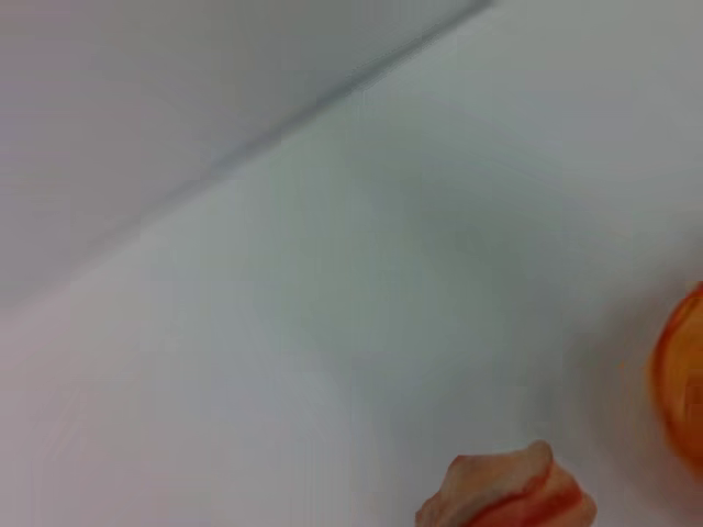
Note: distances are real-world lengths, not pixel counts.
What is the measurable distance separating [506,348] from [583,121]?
16.0 cm

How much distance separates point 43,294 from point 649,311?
0.30 metres

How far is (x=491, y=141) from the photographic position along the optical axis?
0.40m

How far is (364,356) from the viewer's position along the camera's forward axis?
317 mm

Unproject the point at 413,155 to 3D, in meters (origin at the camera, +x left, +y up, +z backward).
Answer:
(-0.040, 0.064, -0.387)

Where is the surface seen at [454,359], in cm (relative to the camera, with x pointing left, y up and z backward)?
(-5.3, -4.5, -32.4)

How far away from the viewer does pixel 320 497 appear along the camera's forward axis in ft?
0.94

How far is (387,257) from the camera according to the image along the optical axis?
0.35m

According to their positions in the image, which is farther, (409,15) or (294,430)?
(409,15)

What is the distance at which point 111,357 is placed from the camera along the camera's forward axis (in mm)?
317

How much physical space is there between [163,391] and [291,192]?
0.418 ft

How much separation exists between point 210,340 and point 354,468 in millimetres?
92

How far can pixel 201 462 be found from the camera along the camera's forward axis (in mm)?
294

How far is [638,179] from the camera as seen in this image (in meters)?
0.39

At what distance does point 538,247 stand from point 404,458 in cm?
14.0

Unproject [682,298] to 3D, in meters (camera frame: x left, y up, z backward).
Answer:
(-0.174, -0.016, -0.348)

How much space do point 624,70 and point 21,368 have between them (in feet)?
1.26

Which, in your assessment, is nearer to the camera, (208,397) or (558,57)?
(208,397)

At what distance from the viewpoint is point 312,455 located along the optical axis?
0.29 metres

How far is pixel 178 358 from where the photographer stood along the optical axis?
318 mm

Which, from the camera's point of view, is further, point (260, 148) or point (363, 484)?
point (260, 148)
